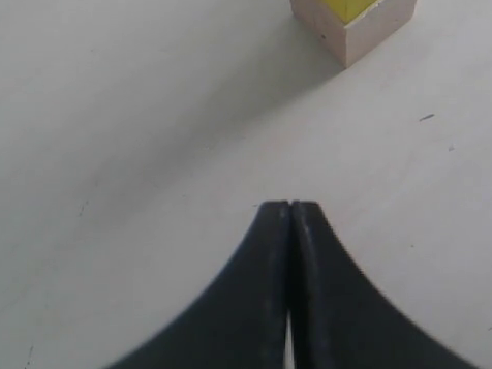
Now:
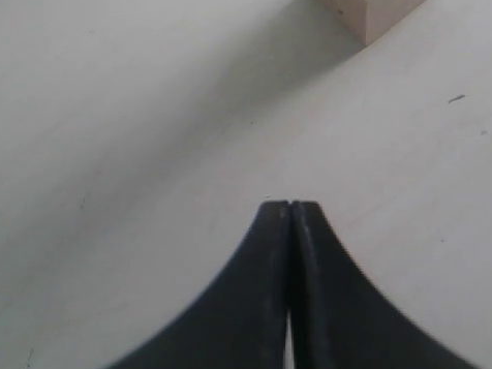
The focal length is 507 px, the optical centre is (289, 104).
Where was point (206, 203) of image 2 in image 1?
[198, 210]
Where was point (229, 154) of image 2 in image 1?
[220, 166]
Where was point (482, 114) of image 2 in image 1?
[449, 131]
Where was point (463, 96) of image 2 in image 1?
[433, 115]
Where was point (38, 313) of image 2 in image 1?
[40, 313]
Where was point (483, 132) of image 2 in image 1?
[450, 148]
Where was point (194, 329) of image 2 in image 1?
on the gripper
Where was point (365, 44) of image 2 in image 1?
[345, 67]
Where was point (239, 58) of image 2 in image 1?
[230, 77]
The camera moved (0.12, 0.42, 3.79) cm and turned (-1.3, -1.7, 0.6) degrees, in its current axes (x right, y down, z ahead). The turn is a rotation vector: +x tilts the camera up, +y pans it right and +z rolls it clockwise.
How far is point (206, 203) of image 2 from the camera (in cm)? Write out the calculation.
Same point in image 1: (198, 210)
Lens distortion: small
With the camera's turn undone = (198, 210) rotated by (1.3, 1.7, -0.6) degrees = (215, 198)
Shift in x = 215 - 206 = 9 px, too small to triangulate
Depth ≈ 39.6 cm
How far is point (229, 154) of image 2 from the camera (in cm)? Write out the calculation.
Same point in image 1: (220, 166)
Lens distortion: small
With the camera's turn undone = (220, 166) rotated by (1.3, 1.7, -0.6) degrees = (236, 155)
Shift in x = 236 - 229 = 7 px, too small to triangulate
Depth ≈ 40.5 cm
